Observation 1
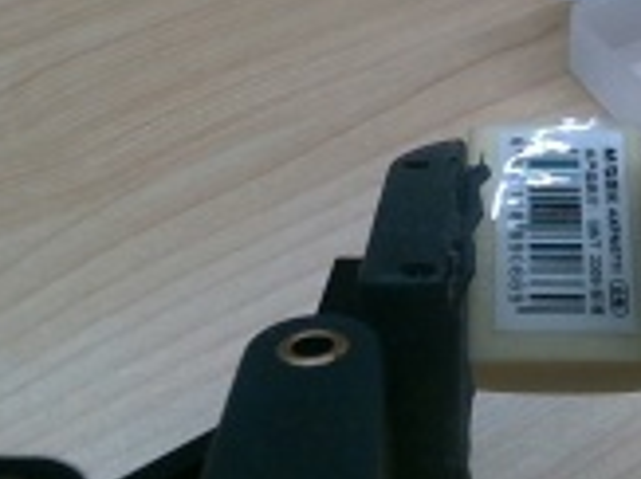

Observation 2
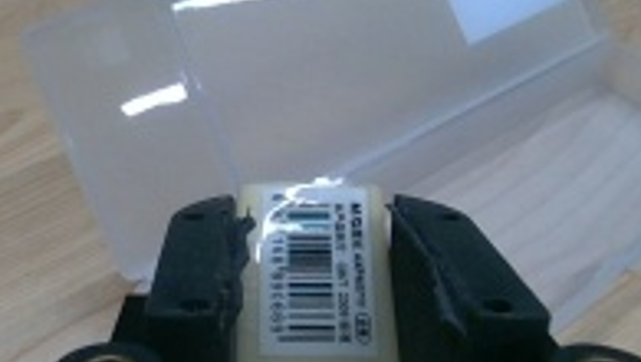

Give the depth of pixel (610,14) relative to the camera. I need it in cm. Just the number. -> 34
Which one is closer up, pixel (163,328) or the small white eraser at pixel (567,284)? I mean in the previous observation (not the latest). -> small white eraser at pixel (567,284)
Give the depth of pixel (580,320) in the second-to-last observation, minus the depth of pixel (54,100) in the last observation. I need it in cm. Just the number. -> -9
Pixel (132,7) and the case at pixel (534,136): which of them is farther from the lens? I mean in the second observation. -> case at pixel (534,136)
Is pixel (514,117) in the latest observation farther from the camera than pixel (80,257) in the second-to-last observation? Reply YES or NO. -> YES
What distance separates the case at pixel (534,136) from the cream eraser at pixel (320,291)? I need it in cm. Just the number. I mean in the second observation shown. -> 20
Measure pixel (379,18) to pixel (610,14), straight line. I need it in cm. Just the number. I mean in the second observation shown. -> 15
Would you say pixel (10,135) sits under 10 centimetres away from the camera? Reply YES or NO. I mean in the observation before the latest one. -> NO
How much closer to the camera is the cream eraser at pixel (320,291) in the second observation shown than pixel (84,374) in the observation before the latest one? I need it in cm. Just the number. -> 9
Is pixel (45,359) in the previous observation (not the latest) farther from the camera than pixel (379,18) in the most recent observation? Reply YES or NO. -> NO
